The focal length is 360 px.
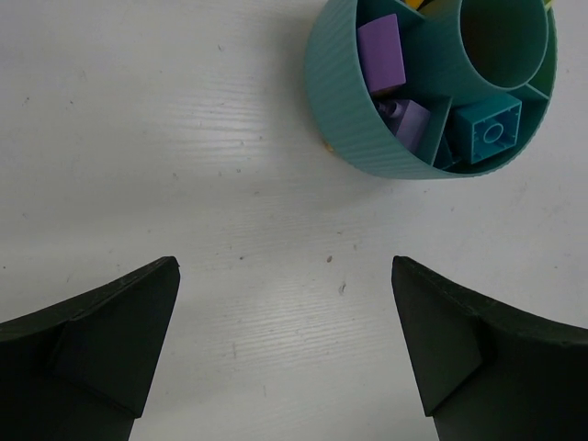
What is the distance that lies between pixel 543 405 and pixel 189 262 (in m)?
0.221

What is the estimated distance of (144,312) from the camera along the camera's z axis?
0.395ft

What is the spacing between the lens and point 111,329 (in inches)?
3.90

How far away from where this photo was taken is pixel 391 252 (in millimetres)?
307

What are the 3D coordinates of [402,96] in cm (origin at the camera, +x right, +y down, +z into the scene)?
(6.6, -8.0, 22.2)

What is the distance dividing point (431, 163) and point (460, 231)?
159mm

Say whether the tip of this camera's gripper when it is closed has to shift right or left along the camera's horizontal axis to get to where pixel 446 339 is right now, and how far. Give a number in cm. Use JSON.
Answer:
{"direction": "right", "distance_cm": 4.6}

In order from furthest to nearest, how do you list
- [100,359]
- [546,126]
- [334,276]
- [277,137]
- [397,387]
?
1. [546,126]
2. [397,387]
3. [334,276]
4. [277,137]
5. [100,359]

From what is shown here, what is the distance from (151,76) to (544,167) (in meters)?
0.375

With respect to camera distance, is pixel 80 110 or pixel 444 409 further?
pixel 80 110

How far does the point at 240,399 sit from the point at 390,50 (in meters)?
0.252

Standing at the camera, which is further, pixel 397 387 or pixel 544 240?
pixel 544 240

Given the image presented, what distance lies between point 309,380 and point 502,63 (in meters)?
0.259

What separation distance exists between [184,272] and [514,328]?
214mm

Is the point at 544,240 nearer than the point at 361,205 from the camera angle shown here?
No

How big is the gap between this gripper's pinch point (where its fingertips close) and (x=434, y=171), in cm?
10.9

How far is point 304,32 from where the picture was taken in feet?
0.873

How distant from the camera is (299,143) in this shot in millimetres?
271

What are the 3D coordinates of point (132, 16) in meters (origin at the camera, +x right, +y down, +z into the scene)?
(-0.104, -0.133, 0.226)

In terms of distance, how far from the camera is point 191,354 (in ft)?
0.835

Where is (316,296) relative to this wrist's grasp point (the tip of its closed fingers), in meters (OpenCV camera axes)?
(0.022, 0.040, 0.136)

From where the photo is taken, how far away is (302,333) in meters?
0.284

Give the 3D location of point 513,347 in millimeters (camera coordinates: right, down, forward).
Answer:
(41, 23, 67)

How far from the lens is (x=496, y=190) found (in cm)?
34.4

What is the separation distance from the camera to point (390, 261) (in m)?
0.308

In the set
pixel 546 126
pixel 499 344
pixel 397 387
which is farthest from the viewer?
pixel 546 126

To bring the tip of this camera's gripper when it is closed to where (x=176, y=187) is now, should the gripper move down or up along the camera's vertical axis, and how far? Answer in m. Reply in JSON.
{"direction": "up", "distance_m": 0.042}
